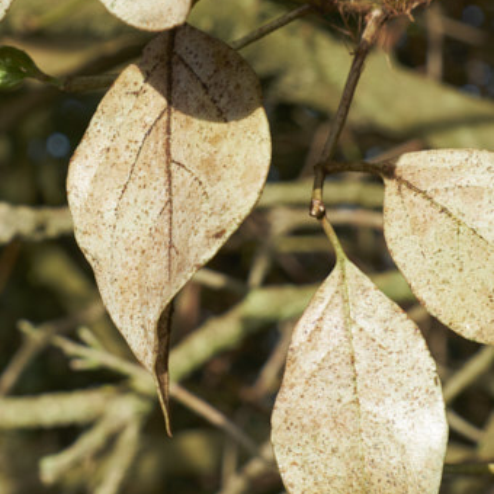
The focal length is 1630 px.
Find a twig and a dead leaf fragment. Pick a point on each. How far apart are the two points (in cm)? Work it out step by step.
Twig: pixel (345, 106), depth ≈ 33.1 cm
Dead leaf fragment: pixel (167, 177), depth ≈ 32.4 cm
Gap in the image plane ≈ 3.9 cm
Depth gap = 33.1 − 32.4 = 0.7 cm
Distance = √(gap in the image plane² + depth gap²) = √(3.9² + 0.7²) = 4.0 cm
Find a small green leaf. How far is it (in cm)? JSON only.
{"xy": [10, 69], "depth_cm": 36.1}
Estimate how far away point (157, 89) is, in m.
0.333
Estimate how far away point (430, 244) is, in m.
0.332
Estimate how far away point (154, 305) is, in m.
0.313
